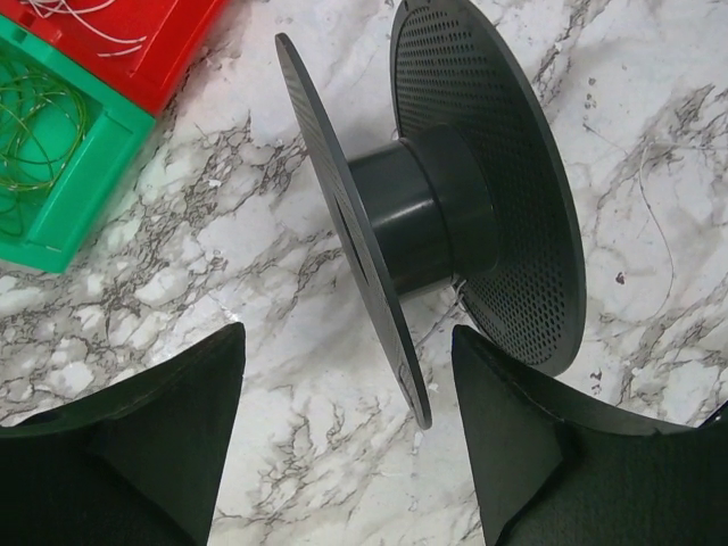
[request] From the camera's point of view, is the point at (204, 151) more than 54 centimetres away?
[reply] Nope
[request] Along the optical axis, what's the offset from the point at (568, 421) to the point at (216, 255)?
[reply] Roughly 26 centimetres
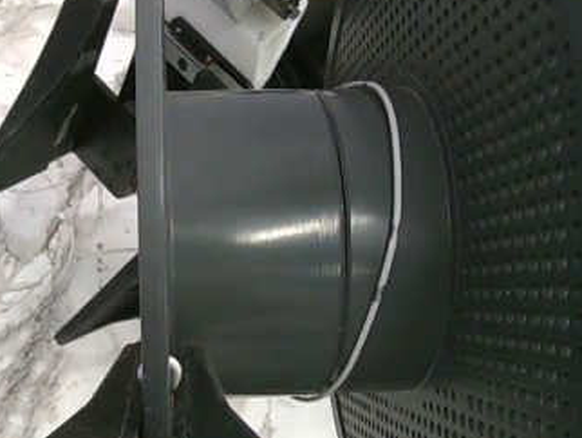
[request] From the camera's point of view, is the point at (458, 232) more than 10 centimetres away?
[reply] Yep
[request] Along the optical axis, what's the offset from the point at (190, 178) to the point at (31, 364)?
[reply] Roughly 31 centimetres
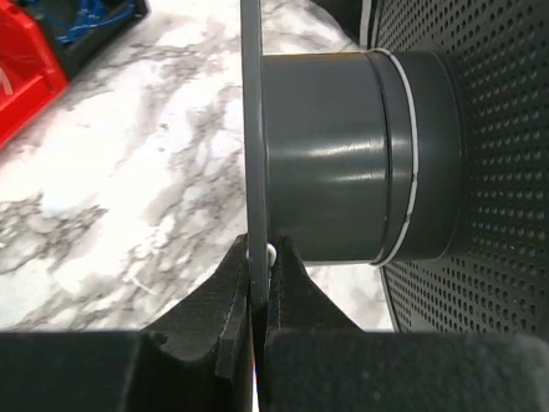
[request] From the camera's point of view, is the point at (110, 69) more than 29 centimetres away?
[reply] Yep
[request] Along the optical axis, what's the offset from the point at (417, 161) to the point at (120, 181)?
[reply] Roughly 31 centimetres
